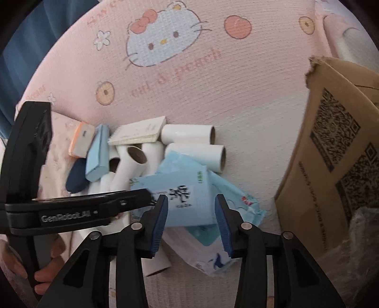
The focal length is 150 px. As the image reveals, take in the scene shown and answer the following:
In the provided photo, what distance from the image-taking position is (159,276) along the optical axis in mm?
173

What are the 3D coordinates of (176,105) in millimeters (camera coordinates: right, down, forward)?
(-28, -114, 297)

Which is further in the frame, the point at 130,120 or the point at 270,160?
the point at 130,120

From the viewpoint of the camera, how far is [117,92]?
305mm

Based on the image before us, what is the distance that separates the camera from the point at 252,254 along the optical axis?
0.176 feet

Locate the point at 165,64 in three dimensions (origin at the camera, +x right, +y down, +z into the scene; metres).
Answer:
(-0.049, -0.199, 0.260)

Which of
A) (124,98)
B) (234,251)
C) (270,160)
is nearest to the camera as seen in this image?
(234,251)

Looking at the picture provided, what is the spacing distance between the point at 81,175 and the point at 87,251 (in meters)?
0.278

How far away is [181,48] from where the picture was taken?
0.236 meters

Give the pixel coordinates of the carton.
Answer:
[332, 151]

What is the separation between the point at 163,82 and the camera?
0.917 feet

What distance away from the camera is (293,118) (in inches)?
9.15

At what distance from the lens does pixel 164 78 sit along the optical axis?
27.5 centimetres

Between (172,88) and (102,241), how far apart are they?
29.4 centimetres

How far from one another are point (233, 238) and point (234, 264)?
14.2 centimetres

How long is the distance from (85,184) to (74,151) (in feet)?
0.274

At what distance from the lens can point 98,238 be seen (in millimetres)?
64

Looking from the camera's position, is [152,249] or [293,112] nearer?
[152,249]
